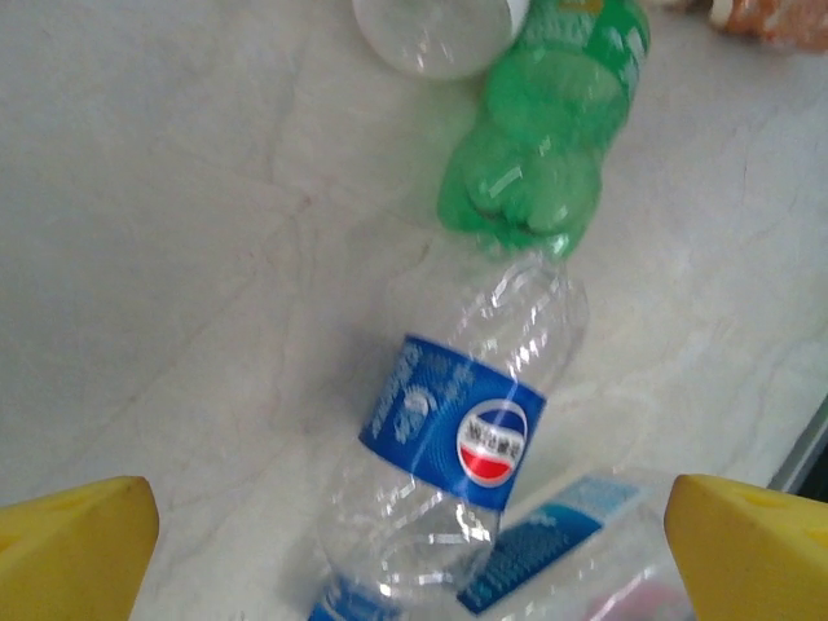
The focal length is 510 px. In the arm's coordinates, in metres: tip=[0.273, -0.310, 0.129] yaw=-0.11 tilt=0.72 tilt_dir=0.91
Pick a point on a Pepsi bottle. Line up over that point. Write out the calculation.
Pepsi bottle: at (418, 494)
Going straight down, the gripper lands at: (288, 444)
Offset right in the image ≈ 0.029 m
Offset up in the image ≈ -0.012 m
Image right, in the arm's axes = (cos(yaw), sin(yaw)) = (cos(-0.11), sin(-0.11)) = (0.994, -0.110)
Image up, in the arm's axes = (-sin(yaw), cos(yaw)) = (0.110, 0.994)
Move = offset right × image right + offset up × image up = 0.029 × (0.994, -0.110) + (-0.012) × (0.110, 0.994) = (0.028, -0.015) m
Goal = tip + move = (0.273, -0.310) + (0.028, -0.015) = (0.301, -0.325) m
Length of the move = √(0.028² + (-0.015)²) = 0.032 m
Lined up to begin with (within 0.02 m)? 0.032 ≥ 0.02, so no
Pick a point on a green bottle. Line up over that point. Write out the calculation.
Green bottle: at (522, 184)
Going straight down, the gripper lands at: (288, 444)
Offset right in the image ≈ 0.071 m
Offset up in the image ≈ 0.093 m
Image right, in the arm's axes = (cos(yaw), sin(yaw)) = (cos(-0.11), sin(-0.11)) = (0.994, -0.110)
Image up, in the arm's axes = (-sin(yaw), cos(yaw)) = (0.110, 0.994)
Move = offset right × image right + offset up × image up = 0.071 × (0.994, -0.110) + 0.093 × (0.110, 0.994) = (0.081, 0.085) m
Goal = tip + move = (0.273, -0.310) + (0.081, 0.085) = (0.354, -0.225) m
Length of the move = √(0.081² + 0.085²) = 0.117 m
Lined up to begin with (within 0.02 m)? 0.117 ≥ 0.02, so no
